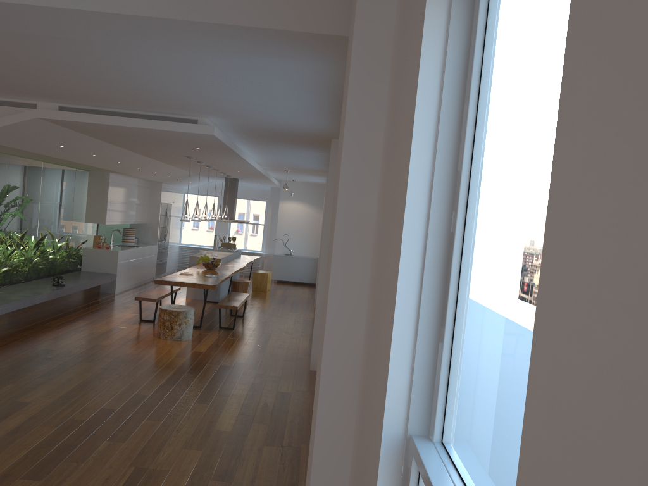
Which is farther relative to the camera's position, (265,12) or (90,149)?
(90,149)

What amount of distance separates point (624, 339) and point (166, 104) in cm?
540

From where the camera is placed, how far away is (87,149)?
769cm

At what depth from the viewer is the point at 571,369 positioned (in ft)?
1.22

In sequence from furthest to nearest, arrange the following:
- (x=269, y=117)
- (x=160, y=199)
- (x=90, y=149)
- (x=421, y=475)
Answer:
(x=160, y=199)
(x=90, y=149)
(x=269, y=117)
(x=421, y=475)

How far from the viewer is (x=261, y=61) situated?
346 cm

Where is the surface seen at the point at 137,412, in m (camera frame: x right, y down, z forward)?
(-1.58, 1.43, 4.75)

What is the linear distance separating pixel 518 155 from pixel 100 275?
1035 cm

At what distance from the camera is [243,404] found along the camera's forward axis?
5.21 m

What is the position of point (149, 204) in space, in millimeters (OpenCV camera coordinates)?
(-4052, -905, 13043)

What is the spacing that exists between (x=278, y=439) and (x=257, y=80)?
2.76 metres

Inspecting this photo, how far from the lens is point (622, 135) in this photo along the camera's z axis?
34 centimetres

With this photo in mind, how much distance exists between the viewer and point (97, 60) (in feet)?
12.5

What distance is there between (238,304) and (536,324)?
26.7ft

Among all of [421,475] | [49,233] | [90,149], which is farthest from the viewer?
[49,233]

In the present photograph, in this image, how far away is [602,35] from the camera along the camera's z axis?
1.22 ft

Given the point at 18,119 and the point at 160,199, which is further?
the point at 160,199

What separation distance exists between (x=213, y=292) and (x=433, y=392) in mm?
9984

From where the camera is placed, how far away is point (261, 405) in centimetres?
520

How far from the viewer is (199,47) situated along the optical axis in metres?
3.00

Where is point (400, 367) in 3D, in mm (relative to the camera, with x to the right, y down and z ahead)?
(161, 265, 1188)

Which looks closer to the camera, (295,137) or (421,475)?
(421,475)

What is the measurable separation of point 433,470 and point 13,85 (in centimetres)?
531
